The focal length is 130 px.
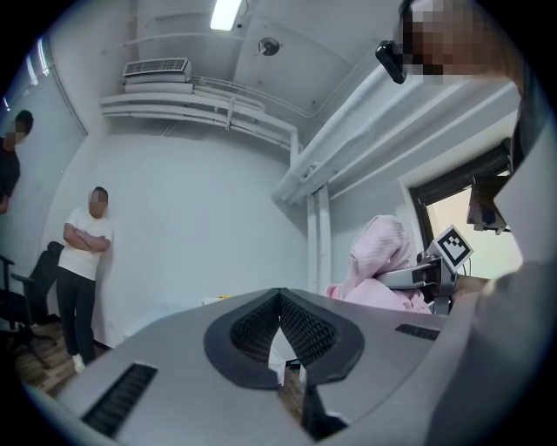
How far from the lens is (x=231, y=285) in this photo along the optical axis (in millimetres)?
1160

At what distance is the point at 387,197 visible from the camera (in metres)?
0.814

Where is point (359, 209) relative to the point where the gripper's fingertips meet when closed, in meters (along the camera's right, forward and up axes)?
(0.701, 0.941, 0.178)

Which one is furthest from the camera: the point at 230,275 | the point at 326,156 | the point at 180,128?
the point at 180,128

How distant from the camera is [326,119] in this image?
4.427ft

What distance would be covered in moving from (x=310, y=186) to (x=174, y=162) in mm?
1560

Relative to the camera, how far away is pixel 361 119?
1.980 ft

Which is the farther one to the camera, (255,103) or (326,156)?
(255,103)

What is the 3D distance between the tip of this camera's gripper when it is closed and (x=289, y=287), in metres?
1.447

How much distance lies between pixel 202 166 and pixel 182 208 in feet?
1.811

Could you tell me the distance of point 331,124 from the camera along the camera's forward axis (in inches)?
26.27

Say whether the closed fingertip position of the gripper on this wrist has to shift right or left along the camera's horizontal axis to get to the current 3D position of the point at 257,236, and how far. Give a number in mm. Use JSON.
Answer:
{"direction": "left", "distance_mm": 239}

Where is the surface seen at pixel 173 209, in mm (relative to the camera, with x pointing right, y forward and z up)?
(-1050, 1108, 141)

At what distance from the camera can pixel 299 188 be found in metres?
1.362

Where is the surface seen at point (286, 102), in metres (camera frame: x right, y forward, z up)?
(0.104, 1.326, 1.553)

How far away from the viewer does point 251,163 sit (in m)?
1.626

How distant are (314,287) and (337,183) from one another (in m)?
1.044

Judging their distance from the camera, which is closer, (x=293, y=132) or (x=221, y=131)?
(x=293, y=132)

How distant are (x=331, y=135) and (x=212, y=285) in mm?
1531

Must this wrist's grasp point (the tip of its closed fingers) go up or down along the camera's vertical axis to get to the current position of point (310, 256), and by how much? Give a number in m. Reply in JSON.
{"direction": "down", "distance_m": 0.263}

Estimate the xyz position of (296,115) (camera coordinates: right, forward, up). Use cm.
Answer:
(25.4, 156.7, 155.7)

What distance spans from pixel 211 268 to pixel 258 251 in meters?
0.491

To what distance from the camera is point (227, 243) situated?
1253mm

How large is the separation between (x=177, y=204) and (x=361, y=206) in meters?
1.757

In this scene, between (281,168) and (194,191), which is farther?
(281,168)

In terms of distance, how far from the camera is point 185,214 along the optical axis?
1.151 m

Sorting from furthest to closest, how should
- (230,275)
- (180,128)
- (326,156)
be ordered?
(180,128)
(230,275)
(326,156)
